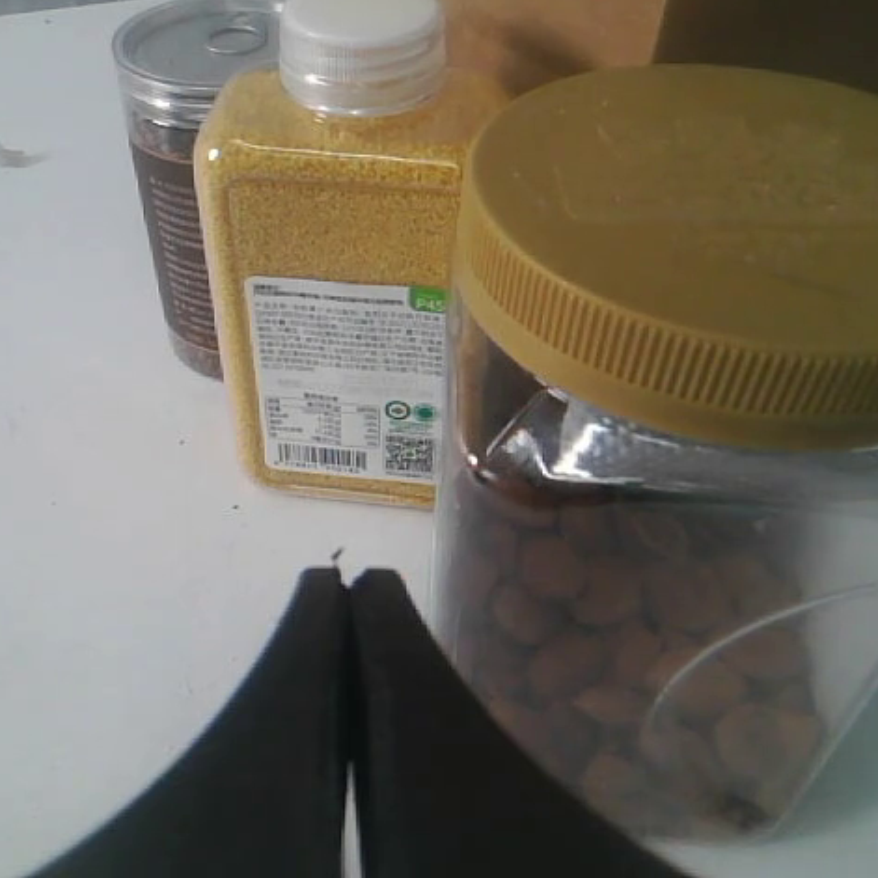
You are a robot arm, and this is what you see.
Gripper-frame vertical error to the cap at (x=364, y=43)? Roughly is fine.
7 cm up
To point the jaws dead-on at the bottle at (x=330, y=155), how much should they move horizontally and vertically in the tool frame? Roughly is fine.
0 cm left, then 5 cm up
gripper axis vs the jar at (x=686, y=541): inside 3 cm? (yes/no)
No
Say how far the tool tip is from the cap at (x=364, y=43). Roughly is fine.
14 cm
